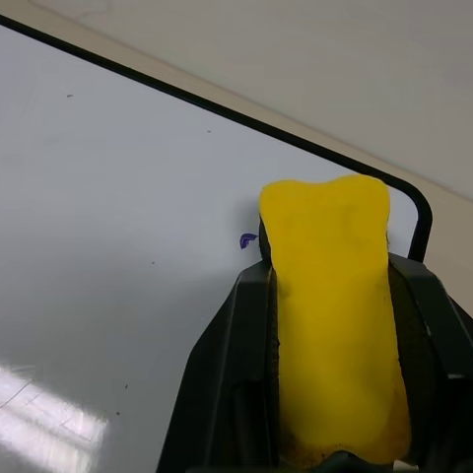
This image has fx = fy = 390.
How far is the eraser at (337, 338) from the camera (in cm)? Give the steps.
True size ≈ 6.3 cm
Edge pixels: (323, 182), (347, 450)
Size in pixels = √((347 - 323)² + (450 - 182)²) = 269 px
Depth = focal length × true size / size in pixels = 390 × 6.3 / 269 = 9.1 cm
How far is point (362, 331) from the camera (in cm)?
8.4
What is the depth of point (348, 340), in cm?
8.3
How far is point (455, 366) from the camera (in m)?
0.063
